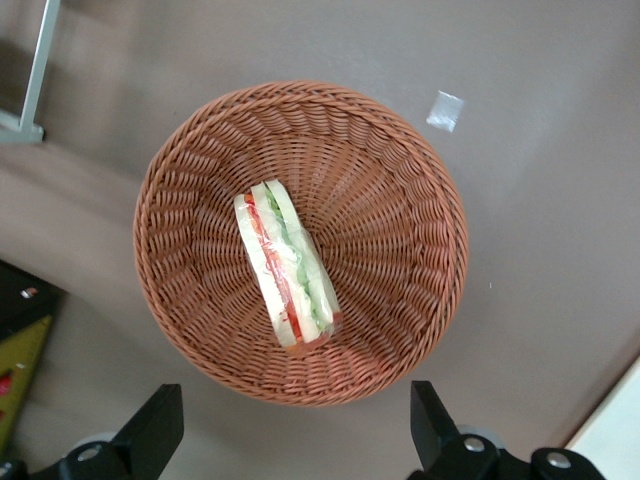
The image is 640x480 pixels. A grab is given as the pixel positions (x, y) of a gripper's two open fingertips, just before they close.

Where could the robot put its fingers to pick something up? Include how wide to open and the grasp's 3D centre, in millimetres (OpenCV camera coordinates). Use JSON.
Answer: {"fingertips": [[263, 318], [330, 271]], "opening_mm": 67, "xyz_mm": [-21, 39, 302]}

